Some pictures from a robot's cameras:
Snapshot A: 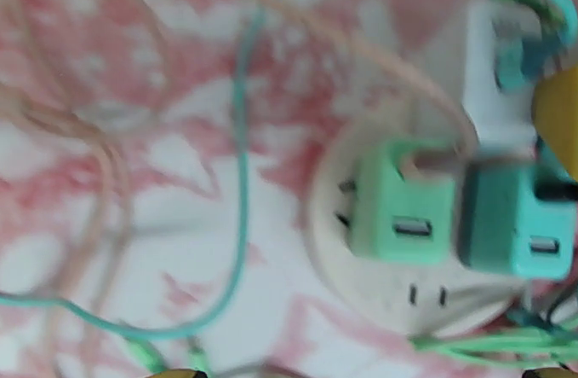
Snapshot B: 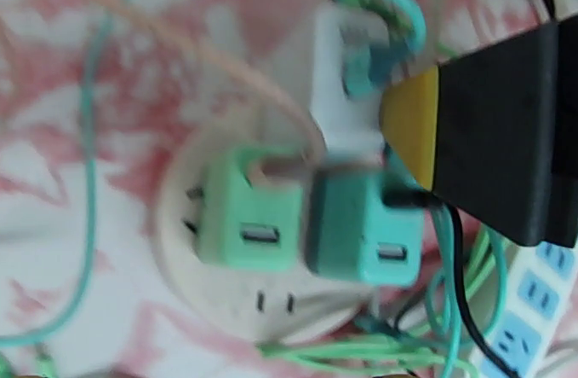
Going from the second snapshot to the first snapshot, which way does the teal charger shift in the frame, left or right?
right
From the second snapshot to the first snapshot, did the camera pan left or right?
left
